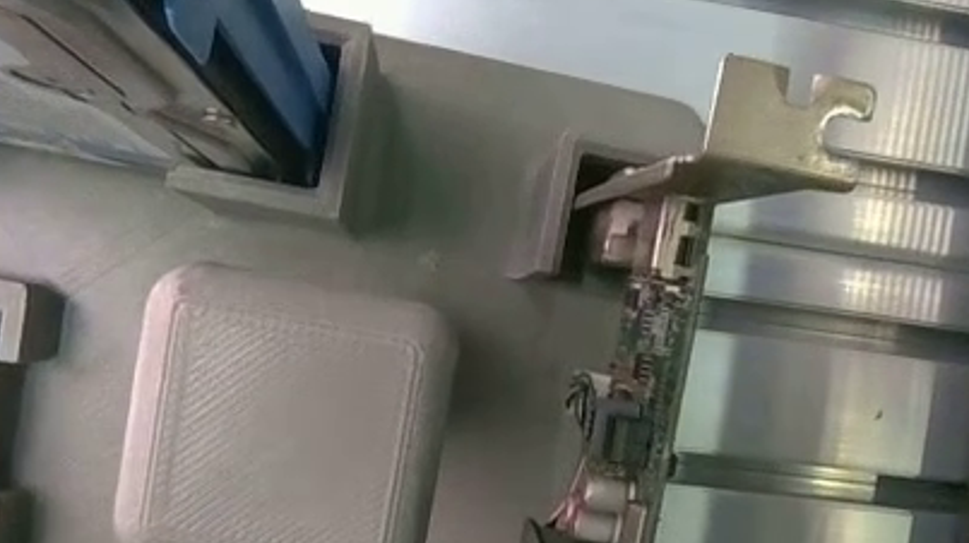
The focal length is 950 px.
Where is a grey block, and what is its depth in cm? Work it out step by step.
Pixel: (287, 404)
Edges: (130, 408), (438, 457)
Size in pixels = sqrt((438 - 130)^2 + (457 - 408)^2) = 312 px
Physical size: about 2.9 cm
Distance from the camera = focal length * physical size / size in pixels = 950 * 2.9 / 312 = 8.8 cm
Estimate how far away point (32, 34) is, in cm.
10.4
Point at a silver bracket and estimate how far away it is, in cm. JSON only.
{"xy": [763, 147], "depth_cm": 10.9}
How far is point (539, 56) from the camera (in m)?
0.228
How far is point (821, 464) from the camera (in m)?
0.246
